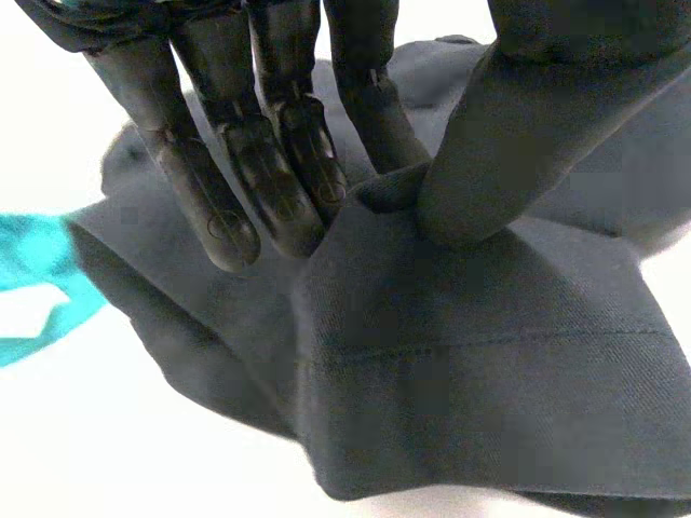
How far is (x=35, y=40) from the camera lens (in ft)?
1.913

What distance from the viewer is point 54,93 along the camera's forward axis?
0.614m

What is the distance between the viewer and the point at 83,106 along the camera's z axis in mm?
638

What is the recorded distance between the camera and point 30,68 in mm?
592

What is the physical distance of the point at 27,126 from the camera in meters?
0.614

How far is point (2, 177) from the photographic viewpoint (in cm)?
61.2

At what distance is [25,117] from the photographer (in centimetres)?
60.9

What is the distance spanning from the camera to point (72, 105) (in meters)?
0.630
